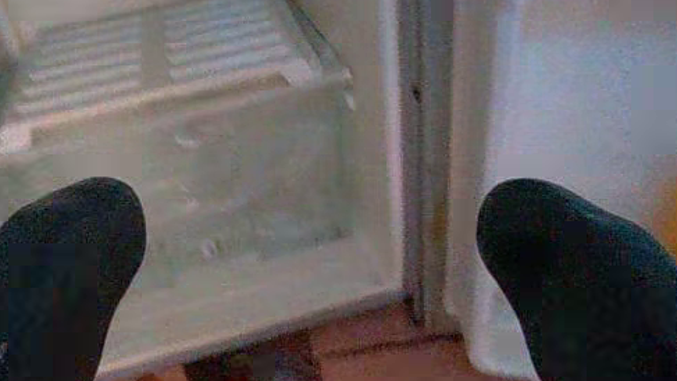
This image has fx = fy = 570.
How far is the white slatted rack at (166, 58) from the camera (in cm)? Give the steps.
Actual size: about 29.5 cm
Edge pixels: (9, 96), (298, 28)
Apparent size = sqrt((298 - 9)^2 + (96 - 28)^2) = 297 px
Depth = focal length * actual size / apparent size = 570 * 29.5 / 297 = 56.6 cm
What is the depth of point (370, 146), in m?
0.55
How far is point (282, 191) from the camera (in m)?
0.62
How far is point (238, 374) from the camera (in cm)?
81.2
